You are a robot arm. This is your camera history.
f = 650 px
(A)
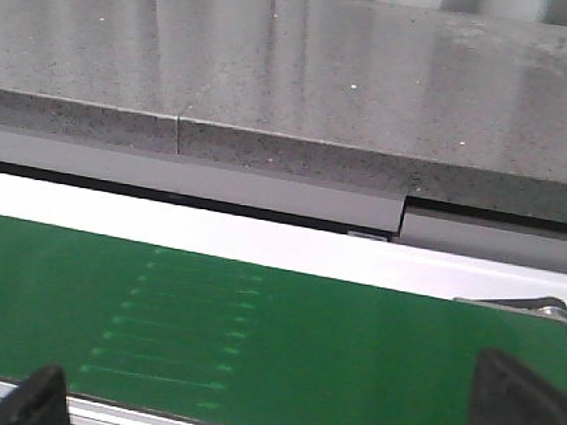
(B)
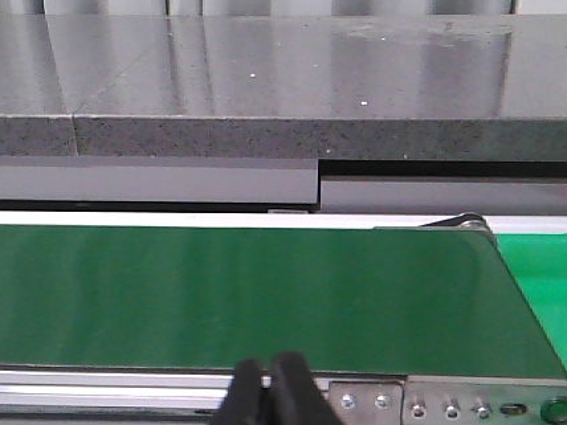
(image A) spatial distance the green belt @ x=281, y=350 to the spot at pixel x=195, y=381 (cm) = 5.6
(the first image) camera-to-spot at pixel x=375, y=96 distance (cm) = 70.9
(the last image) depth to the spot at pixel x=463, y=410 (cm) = 29.2
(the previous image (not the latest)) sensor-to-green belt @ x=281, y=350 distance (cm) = 38.3
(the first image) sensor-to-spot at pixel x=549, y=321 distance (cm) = 43.4
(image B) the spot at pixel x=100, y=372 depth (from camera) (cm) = 29.8
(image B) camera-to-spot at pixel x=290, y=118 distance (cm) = 57.3
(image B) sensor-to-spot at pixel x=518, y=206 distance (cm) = 61.6
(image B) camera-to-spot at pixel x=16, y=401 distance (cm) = 30.0
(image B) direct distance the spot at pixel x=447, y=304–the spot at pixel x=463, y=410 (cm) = 6.9
